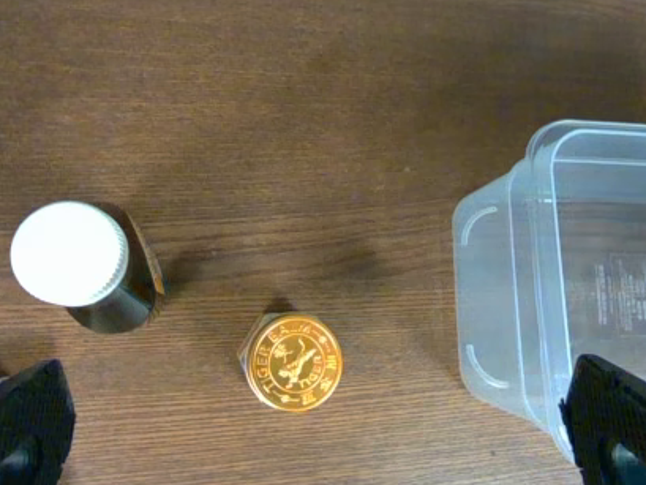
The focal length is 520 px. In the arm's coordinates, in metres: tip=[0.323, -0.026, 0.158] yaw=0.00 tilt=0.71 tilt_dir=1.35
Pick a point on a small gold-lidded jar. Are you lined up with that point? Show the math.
Small gold-lidded jar: pixel (288, 354)
Going straight down, the gripper lands at: (265, 354)
Offset right in the image: about 0.009 m
Offset up in the image: about 0.000 m
Image right, in the arm's axes = (cos(yaw), sin(yaw)) = (cos(0.00), sin(0.00)) = (1.000, 0.000)
Image up, in the arm's axes = (-sin(yaw), cos(yaw)) = (0.000, 1.000)
Move = offset right * image right + offset up * image up = 0.009 * (1.000, 0.000) + 0.000 * (0.000, 1.000) = (0.009, 0.000) m
Goal = tip + move = (0.323, -0.026) + (0.009, 0.000) = (0.332, -0.026) m
Distance to move = sqrt(0.009^2 + 0.000^2) = 0.009 m
Lined up (within 0.02 m)? 0.009 < 0.02, so yes
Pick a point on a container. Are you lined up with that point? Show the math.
Container: pixel (640, 258)
Going straight down, the gripper lands at: (265, 354)
Offset right in the image: about 0.234 m
Offset up in the image: about 0.055 m
Image right, in the arm's axes = (cos(yaw), sin(yaw)) = (cos(0.00), sin(0.00)) = (1.000, 0.000)
Image up, in the arm's axes = (-sin(yaw), cos(yaw)) = (0.000, 1.000)
Move = offset right * image right + offset up * image up = 0.234 * (1.000, 0.000) + 0.055 * (0.000, 1.000) = (0.234, 0.055) m
Goal = tip + move = (0.323, -0.026) + (0.234, 0.055) = (0.557, 0.029) m
Distance to move = sqrt(0.234^2 + 0.055^2) = 0.240 m
Lined up (within 0.02 m)? 0.240 >= 0.02, so no
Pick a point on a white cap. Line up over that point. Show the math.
White cap: pixel (67, 248)
Going straight down, the gripper lands at: (265, 354)
Offset right in the image: about -0.063 m
Offset up in the image: about 0.032 m
Image right, in the arm's axes = (cos(yaw), sin(yaw)) = (cos(0.00), sin(0.00)) = (1.000, 0.000)
Image up, in the arm's axes = (-sin(yaw), cos(yaw)) = (0.000, 1.000)
Move = offset right * image right + offset up * image up = -0.063 * (1.000, 0.000) + 0.032 * (0.000, 1.000) = (-0.063, 0.032) m
Goal = tip + move = (0.323, -0.026) + (-0.063, 0.032) = (0.260, 0.006) m
Distance to move = sqrt((-0.063)^2 + 0.032^2) = 0.071 m
Lined up before the move (within 0.02 m)? 0.071 >= 0.02, so no
